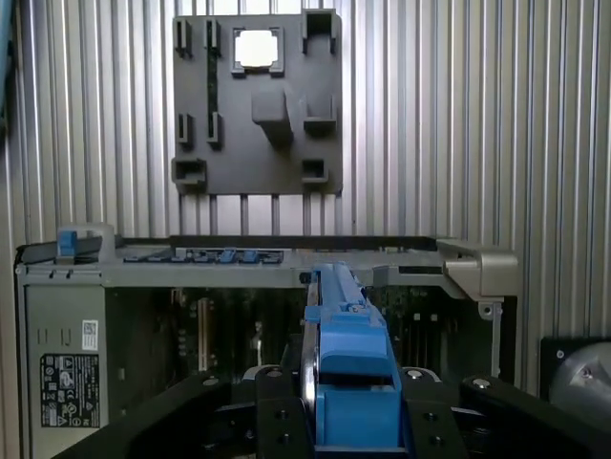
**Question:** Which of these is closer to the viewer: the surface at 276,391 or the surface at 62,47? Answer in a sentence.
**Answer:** Of the surface at 276,391 and the surface at 62,47, nearest the camera position is the surface at 276,391.

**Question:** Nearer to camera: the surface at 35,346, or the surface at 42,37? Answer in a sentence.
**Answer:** Comparing how far the surface at 35,346 and the surface at 42,37 are from the camera, the nearer is the surface at 35,346.

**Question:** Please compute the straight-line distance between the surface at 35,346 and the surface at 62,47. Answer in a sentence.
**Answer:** The surface at 35,346 and the surface at 62,47 are 36.7 centimetres apart.

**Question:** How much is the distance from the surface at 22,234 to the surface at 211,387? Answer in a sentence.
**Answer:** The 3D distance between the surface at 22,234 and the surface at 211,387 comes to 48.9 centimetres.

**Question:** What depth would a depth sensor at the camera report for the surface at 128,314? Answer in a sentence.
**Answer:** Measured from the camera, the surface at 128,314 is 35.3 centimetres away.

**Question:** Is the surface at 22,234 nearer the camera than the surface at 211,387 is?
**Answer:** No.

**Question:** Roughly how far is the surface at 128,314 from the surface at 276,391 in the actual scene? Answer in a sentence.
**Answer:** In the real scene, the surface at 128,314 and the surface at 276,391 are separated by 29.6 centimetres, point to point.

